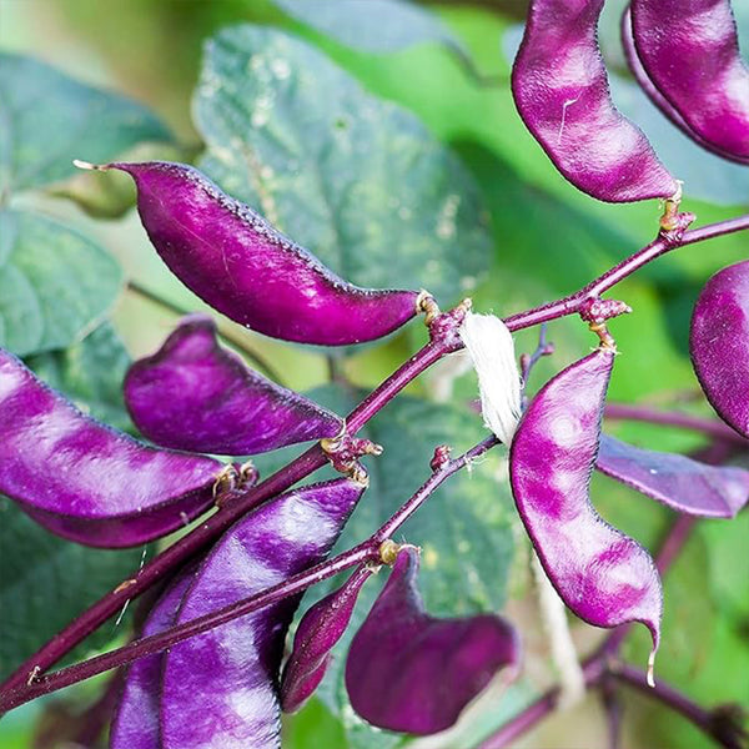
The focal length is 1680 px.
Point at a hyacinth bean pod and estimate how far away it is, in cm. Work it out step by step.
Position in the image: (255, 264)
Edge pixels: (100, 166), (380, 336)
Size in the image = √((380 − 100)² + (336 − 166)²) = 328 px
Physical size ≈ 6.9 cm
Depth = focal length × physical size / size in the image = 1680 × 6.9 / 328 = 35.3 cm
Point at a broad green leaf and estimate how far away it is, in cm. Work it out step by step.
Position in the image: (337, 166)
Edge pixels: (205, 59), (479, 276)
Size in the image = √((479 − 205)² + (276 − 59)²) = 350 px
Physical size ≈ 10.9 cm
Depth = focal length × physical size / size in the image = 1680 × 10.9 / 350 = 52.3 cm
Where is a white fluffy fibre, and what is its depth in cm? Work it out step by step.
Position in the image: (494, 372)
Edge pixels: (481, 315), (509, 442)
Size in the image = √((509 − 481)² + (442 − 315)²) = 130 px
Physical size ≈ 2.7 cm
Depth = focal length × physical size / size in the image = 1680 × 2.7 / 130 = 34.9 cm
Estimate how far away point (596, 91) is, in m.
0.350
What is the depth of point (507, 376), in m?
0.349
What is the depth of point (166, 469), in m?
0.361
